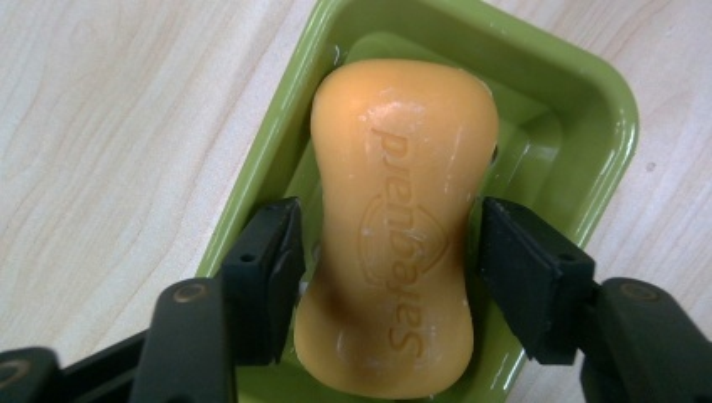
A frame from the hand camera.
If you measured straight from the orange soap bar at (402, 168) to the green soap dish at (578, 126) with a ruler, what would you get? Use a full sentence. Taking depth into account, the orange soap bar at (402, 168) and the green soap dish at (578, 126) are 6.7 cm apart.
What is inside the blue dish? The dish is green, and it holds soap.
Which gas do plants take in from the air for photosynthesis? Plants take in carbon dioxide for photosynthesis.
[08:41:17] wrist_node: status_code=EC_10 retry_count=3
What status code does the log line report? The log line reports status code EC_10.
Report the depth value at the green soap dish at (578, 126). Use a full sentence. In this image, the depth of the green soap dish at (578, 126) is roughly 10.8 cm.
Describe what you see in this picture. Two black gripper fingers are on either side of an orange Safeguard soap bar in a green dish on a pale wood-grain surface.
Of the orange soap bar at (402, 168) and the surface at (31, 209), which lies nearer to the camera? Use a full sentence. Of the surface at (31, 209) and the orange soap bar at (402, 168), the one nearer the lens is the orange soap bar at (402, 168).
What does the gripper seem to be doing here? Grasping or placing a bar of soap
